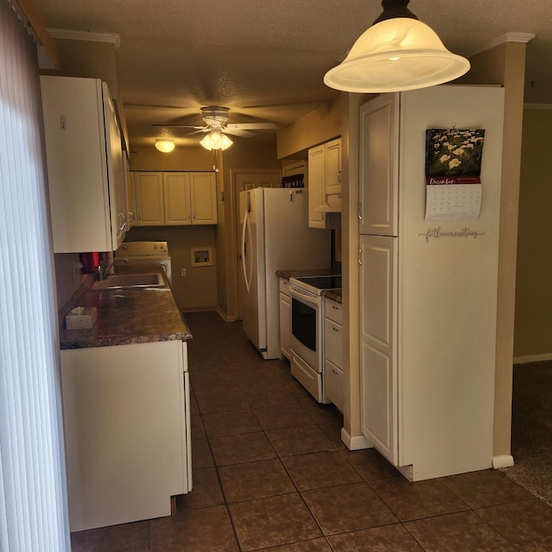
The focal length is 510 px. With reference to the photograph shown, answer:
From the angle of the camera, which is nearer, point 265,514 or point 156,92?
point 265,514

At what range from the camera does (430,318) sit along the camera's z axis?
8.63 feet

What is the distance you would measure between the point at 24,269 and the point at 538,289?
447 centimetres

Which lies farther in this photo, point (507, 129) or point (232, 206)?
point (232, 206)

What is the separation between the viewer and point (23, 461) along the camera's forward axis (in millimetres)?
1486

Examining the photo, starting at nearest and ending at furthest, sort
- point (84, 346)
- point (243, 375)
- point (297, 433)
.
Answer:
point (84, 346)
point (297, 433)
point (243, 375)

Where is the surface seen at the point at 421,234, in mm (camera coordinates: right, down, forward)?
(731, -210, 2562)

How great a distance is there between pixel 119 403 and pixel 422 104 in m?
2.02

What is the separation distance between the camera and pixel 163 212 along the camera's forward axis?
7065mm

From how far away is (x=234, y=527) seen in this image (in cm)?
236

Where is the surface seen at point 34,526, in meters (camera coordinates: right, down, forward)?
(-0.74, 0.77, 1.56)

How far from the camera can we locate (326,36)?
2645 mm

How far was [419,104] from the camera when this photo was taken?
2465mm

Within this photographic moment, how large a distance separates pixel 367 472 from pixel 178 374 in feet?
4.04

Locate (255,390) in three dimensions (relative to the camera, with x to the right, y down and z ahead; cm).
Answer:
(-16, 94, 418)

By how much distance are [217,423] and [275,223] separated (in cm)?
213

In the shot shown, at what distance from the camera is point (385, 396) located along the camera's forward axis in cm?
273

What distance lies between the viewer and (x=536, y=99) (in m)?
4.27

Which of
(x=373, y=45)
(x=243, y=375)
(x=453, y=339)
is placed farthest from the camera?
(x=243, y=375)

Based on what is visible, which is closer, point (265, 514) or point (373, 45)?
point (373, 45)

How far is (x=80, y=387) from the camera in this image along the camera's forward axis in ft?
7.49

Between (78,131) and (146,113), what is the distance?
104 inches

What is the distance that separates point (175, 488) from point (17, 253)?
1462 millimetres
